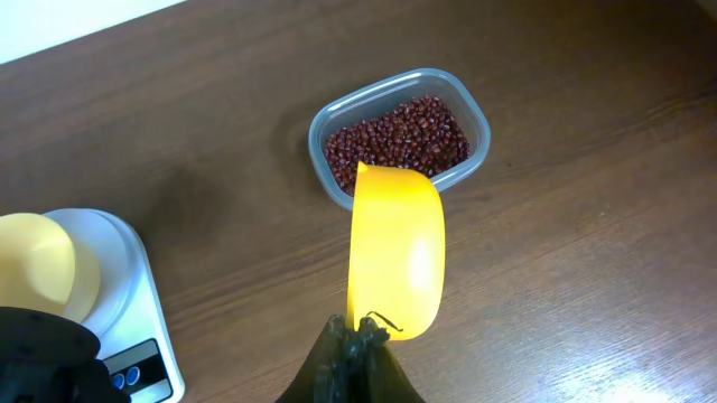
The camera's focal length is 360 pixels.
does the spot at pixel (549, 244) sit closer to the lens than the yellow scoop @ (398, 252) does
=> no
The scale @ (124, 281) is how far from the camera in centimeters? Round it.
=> Seen from the camera, the scale @ (124, 281) lies at a depth of 34 cm.
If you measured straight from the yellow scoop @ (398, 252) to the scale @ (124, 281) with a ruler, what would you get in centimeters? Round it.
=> The yellow scoop @ (398, 252) and the scale @ (124, 281) are 34 cm apart.
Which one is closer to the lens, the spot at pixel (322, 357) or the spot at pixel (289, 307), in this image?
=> Of the spot at pixel (322, 357) and the spot at pixel (289, 307), the shallower in depth is the spot at pixel (322, 357).
